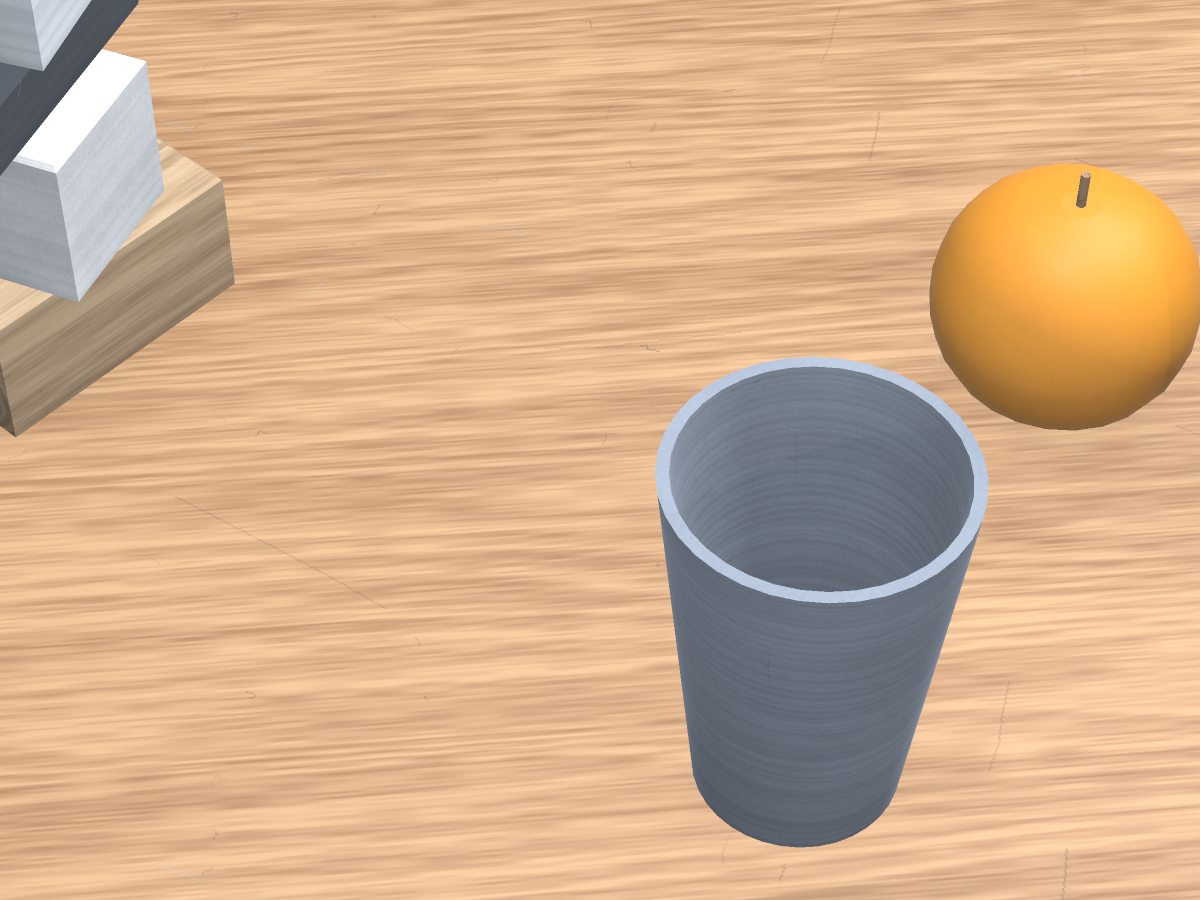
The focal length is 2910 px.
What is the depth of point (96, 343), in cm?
76.7
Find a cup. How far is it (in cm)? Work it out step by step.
Position in the image: (823, 520)
Edges: (665, 554), (942, 643)
Size in pixels = sqrt((942 - 665)**2 + (643 - 554)**2) = 291 px
True size ~ 6.4 cm
Depth = focal length * true size / size in pixels = 2910 * 6.4 / 291 = 64.0 cm
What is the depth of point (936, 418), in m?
0.633
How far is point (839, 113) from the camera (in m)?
0.853
